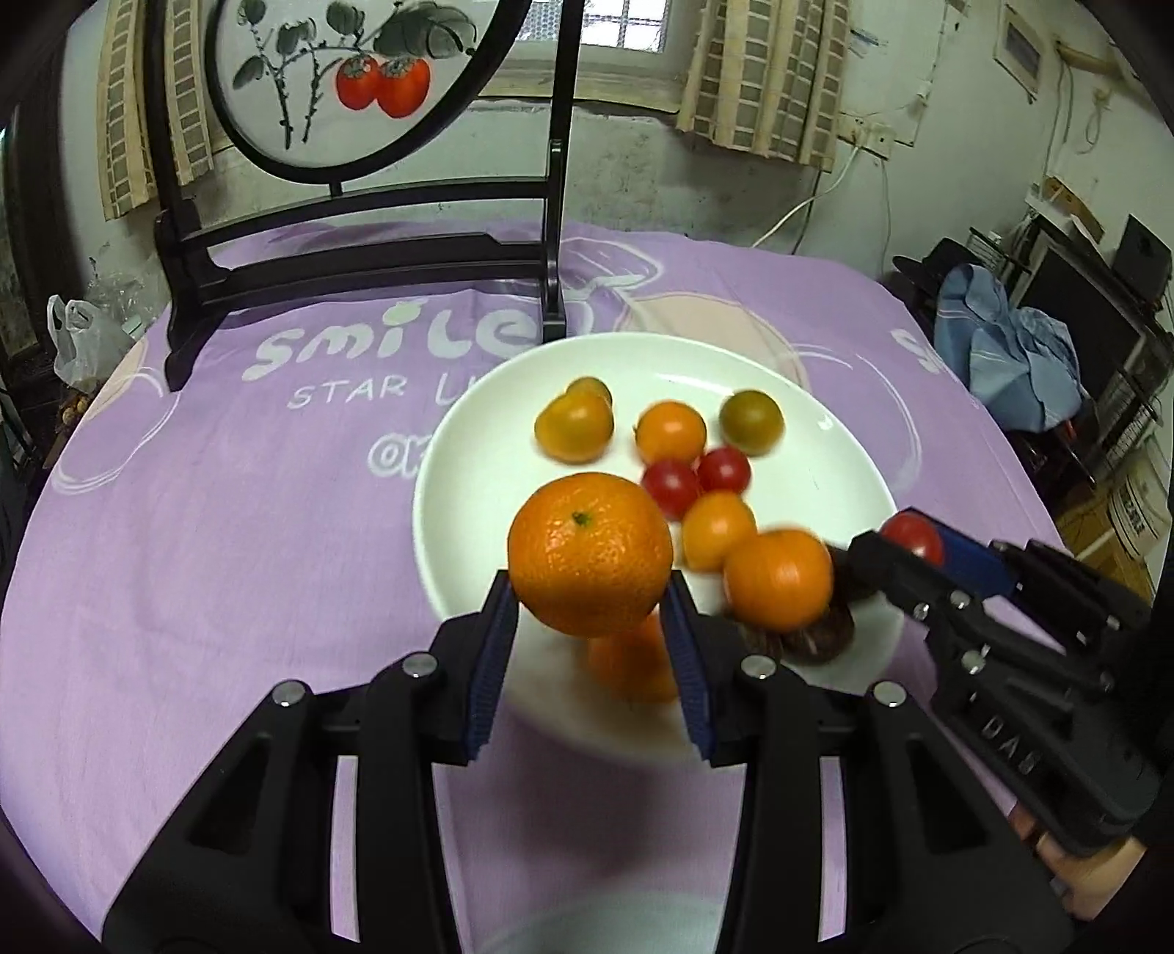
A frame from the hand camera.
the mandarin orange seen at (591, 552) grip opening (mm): 42
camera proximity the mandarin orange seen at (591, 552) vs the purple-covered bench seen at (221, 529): mandarin orange
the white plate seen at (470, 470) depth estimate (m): 0.222
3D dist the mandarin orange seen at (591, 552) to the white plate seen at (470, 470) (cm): 13.5
